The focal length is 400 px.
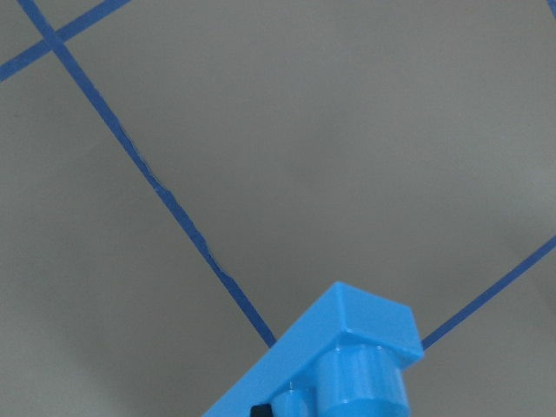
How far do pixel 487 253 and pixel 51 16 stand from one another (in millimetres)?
429

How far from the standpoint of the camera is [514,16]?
374 mm

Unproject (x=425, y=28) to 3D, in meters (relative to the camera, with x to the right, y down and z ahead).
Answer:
(0.131, -0.163, 0.360)

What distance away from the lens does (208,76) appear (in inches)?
13.03

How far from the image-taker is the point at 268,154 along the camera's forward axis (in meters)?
0.345

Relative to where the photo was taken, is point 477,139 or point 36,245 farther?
point 477,139

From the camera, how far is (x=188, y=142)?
33.3cm

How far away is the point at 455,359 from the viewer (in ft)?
1.284

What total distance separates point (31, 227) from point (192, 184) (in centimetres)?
12.9

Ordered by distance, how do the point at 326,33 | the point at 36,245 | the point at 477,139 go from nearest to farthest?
1. the point at 36,245
2. the point at 326,33
3. the point at 477,139

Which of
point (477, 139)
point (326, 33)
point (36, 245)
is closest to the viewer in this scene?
point (36, 245)

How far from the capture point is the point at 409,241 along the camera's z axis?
1.227 ft

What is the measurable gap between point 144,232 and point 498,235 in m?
0.327

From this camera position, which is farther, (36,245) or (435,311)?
(435,311)

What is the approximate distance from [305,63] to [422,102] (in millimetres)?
113

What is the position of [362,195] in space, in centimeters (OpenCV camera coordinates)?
(7.6, -1.4, 36.2)

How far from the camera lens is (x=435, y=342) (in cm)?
38.6

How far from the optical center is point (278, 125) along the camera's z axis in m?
0.344

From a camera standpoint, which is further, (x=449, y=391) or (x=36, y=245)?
(x=449, y=391)

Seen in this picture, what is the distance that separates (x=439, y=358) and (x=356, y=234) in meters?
0.149

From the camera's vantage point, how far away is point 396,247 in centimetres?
37.2

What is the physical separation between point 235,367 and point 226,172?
0.171 meters

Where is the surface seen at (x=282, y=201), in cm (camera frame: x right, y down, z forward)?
(0.4, -0.8, 35.0)
